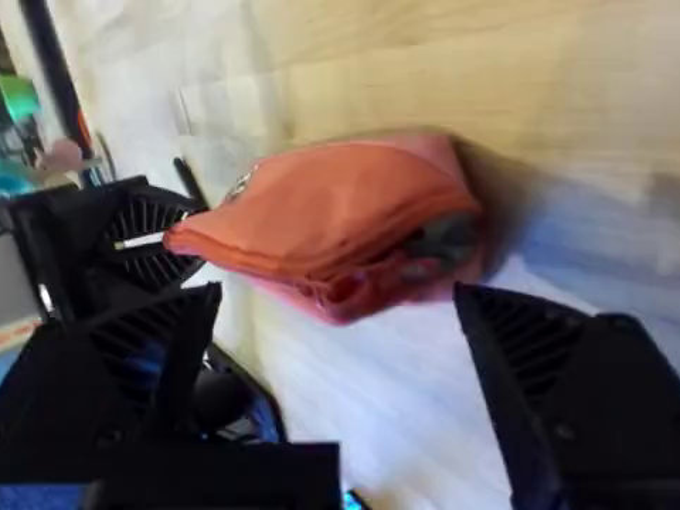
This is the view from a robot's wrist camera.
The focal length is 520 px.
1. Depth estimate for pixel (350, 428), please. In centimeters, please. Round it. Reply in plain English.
I'd estimate 43 centimeters.
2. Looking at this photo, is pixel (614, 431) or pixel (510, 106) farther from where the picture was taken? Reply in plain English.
Pixel (510, 106).
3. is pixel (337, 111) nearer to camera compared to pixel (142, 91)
Yes
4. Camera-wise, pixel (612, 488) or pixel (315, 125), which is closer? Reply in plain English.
Pretty sure it's pixel (612, 488).
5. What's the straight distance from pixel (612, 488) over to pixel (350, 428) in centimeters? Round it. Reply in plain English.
I get 35 centimeters.
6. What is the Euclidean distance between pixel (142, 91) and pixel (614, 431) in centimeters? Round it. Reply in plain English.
That's roughly 61 centimeters.
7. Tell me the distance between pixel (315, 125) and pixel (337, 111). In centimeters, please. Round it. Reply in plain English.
I'd say 3 centimeters.
